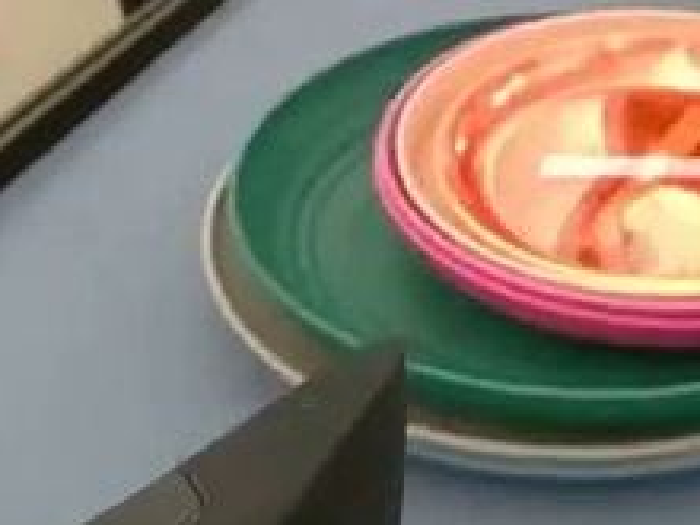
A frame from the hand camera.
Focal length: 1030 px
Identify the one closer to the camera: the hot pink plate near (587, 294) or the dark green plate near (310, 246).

The hot pink plate.

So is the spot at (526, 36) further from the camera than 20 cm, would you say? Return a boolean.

True

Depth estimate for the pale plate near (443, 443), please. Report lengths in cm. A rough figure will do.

30 cm.

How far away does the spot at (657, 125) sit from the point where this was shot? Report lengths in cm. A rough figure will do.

39 cm.

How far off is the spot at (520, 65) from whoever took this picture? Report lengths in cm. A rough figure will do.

41 cm.

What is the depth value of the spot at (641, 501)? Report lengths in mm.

300 mm.

